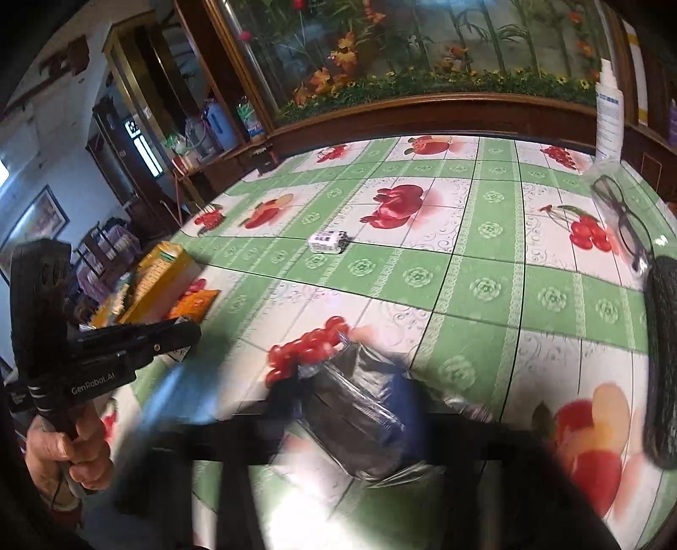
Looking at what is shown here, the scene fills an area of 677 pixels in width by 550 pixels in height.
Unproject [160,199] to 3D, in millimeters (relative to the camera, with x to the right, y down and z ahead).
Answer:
(-2635, -1316, 2855)

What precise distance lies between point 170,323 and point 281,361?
9.3 cm

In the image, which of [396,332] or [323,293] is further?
[323,293]

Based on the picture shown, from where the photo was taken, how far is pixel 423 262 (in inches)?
7.80

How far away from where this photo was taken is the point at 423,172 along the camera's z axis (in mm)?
300

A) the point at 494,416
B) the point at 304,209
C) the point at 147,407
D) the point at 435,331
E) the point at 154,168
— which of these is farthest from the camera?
the point at 154,168

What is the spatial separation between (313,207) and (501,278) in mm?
242

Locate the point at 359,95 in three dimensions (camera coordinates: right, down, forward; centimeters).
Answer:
(6.4, -88.6, 93.4)

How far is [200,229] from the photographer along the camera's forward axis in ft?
1.441

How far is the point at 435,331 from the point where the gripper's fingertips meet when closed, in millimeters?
63

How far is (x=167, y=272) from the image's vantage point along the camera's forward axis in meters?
0.270

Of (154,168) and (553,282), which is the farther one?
(154,168)

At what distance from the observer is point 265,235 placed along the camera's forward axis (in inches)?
12.39

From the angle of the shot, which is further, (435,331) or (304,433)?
(435,331)

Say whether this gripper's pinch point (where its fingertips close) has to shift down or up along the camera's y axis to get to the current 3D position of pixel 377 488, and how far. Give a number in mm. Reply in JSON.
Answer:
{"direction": "down", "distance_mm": 64}

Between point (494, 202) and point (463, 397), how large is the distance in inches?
7.70

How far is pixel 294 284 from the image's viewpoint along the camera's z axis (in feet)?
0.754

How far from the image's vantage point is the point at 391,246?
8.80 inches

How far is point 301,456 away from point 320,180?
372mm

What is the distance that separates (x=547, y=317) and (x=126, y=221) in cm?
508.4

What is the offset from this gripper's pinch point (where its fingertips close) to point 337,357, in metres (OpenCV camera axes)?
(-0.006, 0.006, 0.035)

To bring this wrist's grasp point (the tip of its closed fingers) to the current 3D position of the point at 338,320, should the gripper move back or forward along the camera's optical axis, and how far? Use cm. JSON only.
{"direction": "forward", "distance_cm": 5.7}

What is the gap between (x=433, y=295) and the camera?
17.4 centimetres

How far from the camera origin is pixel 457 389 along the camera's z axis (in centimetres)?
12.7

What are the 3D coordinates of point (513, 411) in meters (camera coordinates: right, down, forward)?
(0.088, 0.063, 0.106)

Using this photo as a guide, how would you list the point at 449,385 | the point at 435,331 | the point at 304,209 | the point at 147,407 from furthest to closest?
1. the point at 304,209
2. the point at 147,407
3. the point at 435,331
4. the point at 449,385

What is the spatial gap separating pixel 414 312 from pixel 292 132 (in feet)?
4.413
